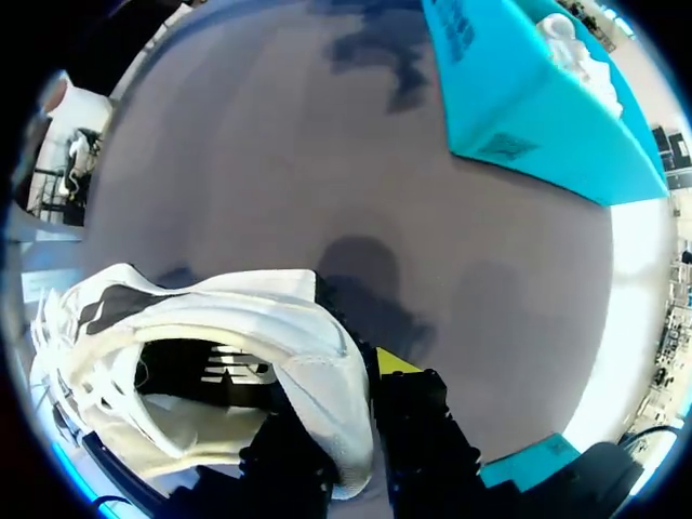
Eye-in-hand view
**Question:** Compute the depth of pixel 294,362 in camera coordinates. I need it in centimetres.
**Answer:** 6.8 centimetres.

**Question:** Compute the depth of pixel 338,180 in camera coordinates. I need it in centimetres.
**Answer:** 18.4 centimetres.

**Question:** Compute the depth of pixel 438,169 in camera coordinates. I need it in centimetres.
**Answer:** 18.5 centimetres.

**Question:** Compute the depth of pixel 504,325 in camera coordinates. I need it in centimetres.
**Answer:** 19.5 centimetres.

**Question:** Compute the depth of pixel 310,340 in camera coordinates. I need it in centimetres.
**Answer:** 7.7 centimetres.

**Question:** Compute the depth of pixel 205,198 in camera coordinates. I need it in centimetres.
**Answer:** 18.2 centimetres.

